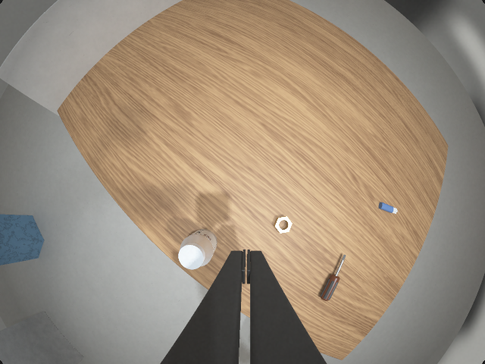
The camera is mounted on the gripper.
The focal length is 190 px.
Question: how far ahead along the gripper direction is the bottle
Answer: 0.077 meters

Question: need to line up on the screwdriver, how much each way
Answer: 0.156 meters right, 0.181 meters down

Question: Sighting down the gripper, is the nut within 0.044 meters of that line? Yes or no?
Answer: no

Question: How much space is there between your fingertips and the plug?
Answer: 0.366 meters

